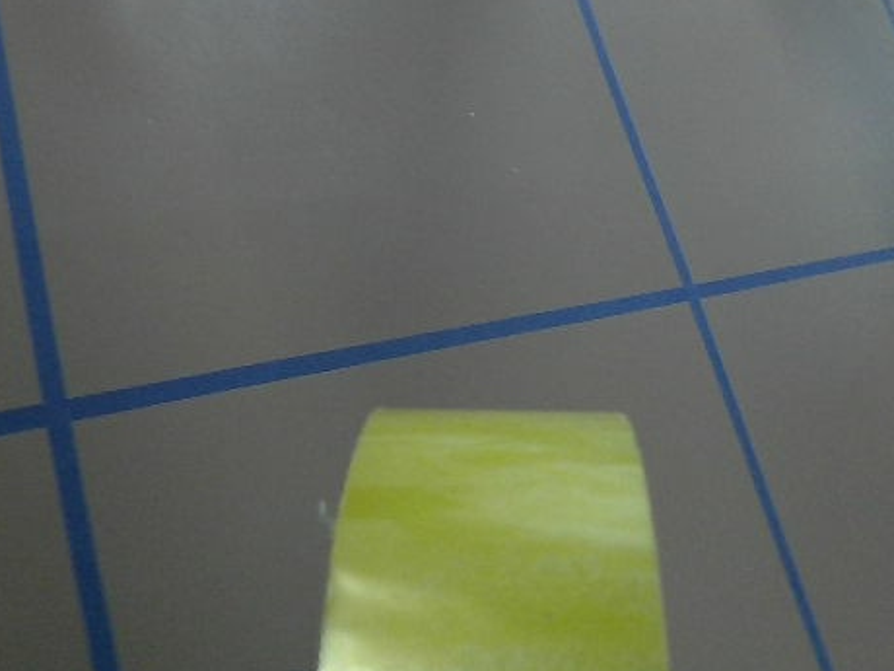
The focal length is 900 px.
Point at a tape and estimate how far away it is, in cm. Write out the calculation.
Pixel: (496, 557)
Edges: (333, 551), (655, 551)
Apparent size = 655 − 333 = 322 px
Actual size ≈ 4.9 cm
Depth = focal length × actual size / apparent size = 900 × 4.9 / 322 = 13.7 cm
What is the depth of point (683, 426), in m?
0.553
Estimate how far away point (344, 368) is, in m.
0.461
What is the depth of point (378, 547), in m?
0.140
